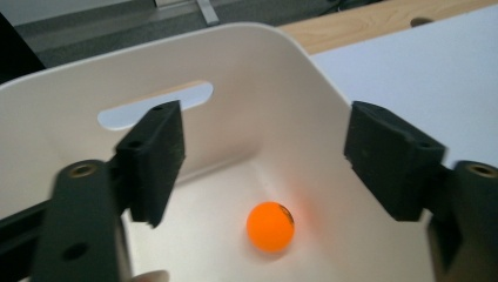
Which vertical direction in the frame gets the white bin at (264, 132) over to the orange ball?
down
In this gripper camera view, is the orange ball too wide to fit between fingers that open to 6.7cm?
no
